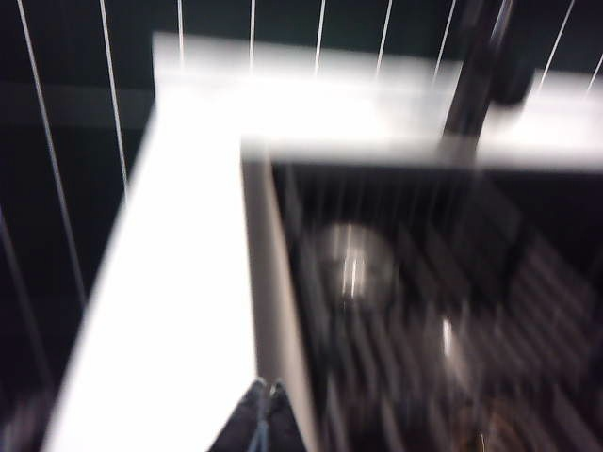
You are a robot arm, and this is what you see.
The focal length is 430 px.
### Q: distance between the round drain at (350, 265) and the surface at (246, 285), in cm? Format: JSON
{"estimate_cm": 15}

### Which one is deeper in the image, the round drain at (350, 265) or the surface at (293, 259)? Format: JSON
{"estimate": "round drain at (350, 265)"}

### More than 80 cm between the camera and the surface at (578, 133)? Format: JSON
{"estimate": false}

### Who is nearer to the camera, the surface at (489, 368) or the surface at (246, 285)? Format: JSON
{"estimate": "surface at (246, 285)"}

